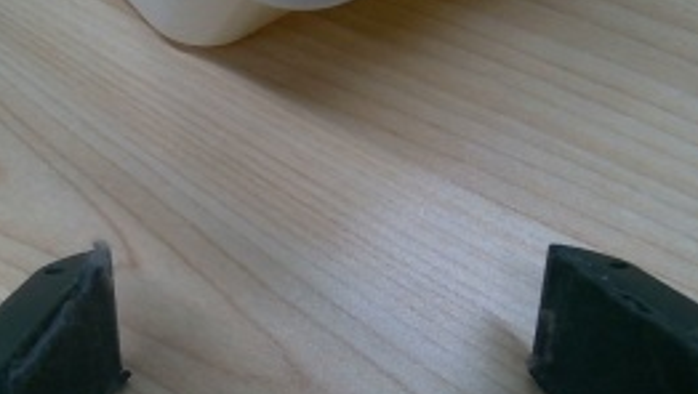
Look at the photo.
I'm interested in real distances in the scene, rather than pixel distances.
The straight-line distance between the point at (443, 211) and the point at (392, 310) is 3 cm.
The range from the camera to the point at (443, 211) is 13 cm.
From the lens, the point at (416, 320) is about 12 cm away.
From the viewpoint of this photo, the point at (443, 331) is 12 cm away.
